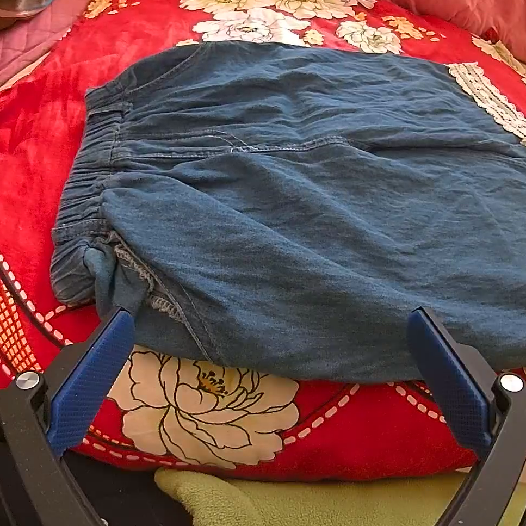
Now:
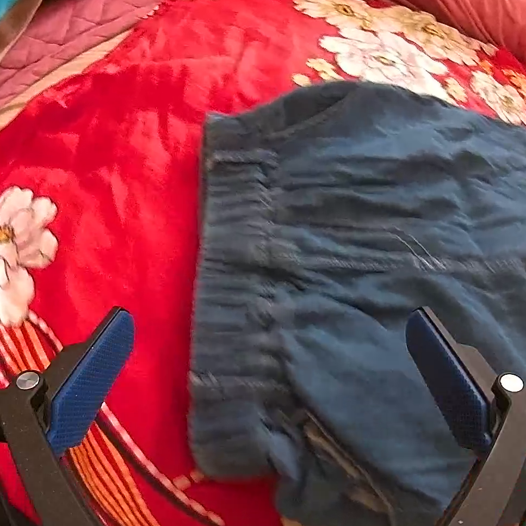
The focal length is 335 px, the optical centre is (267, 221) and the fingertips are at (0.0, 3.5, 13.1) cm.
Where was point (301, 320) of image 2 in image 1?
[122, 184]
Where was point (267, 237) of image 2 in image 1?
[112, 148]
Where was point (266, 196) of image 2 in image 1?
[118, 127]
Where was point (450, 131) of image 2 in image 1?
[285, 63]
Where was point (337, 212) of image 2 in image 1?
[170, 128]
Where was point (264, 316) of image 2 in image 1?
[99, 187]
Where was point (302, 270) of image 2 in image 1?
[132, 162]
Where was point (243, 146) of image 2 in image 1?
[108, 103]
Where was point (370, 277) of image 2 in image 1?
[188, 162]
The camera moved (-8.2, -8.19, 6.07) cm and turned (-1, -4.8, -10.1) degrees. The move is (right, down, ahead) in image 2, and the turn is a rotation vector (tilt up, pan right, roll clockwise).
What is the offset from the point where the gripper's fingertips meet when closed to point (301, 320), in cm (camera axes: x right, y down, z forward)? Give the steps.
Match in image 1: (122, 184)
Lens distortion: noticeable, but triangulation still works here
Corrected for the turn = (122, 184) rotated by (1, 4.8, 10.1) degrees = (163, 158)
Parallax in y = 158 - 320 = -162 px
Pixels from centre = 158 - 221 = -63 px
Depth = (focal length × move down - pixels from centre × move ahead) / parallax = (335 × (-8.19) - (-63) × 6.07) / (-162) = (-2743.65 - (-382.41)) / (-162) = -2361.24 / (-162) = 14.6 cm
Right of the camera ≈ 1.5 cm
Down from the camera ≈ 4.5 cm
Offset = (right, down, depth) - fingertips = (1.5, 4.5, 14.6) - (0.0, 3.5, 13.1) = (1.5, 1.0, 1.5) cm
Would closing now pinch that exact spot? maybe
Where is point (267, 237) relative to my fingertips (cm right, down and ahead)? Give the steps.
Match in image 1: (112, 148)
Lens distortion: too large to triangulate
Estimated depth ≈ 16.8 cm
Right of the camera = (x - centre x) × depth / focal length = (267 - 267) × 16.8 / 335 = 0.0 cm
Down from the camera = (y - centre y) × depth / focal length = (237 - 221) × 16.8 / 335 = 0.8 cm
Offset = (right, down, depth) - fingertips = (0.0, 0.8, 16.8) - (0.0, 3.5, 13.1) = (0.0, -2.7, 3.7) cm
Would closing now pinch that exact spot? no
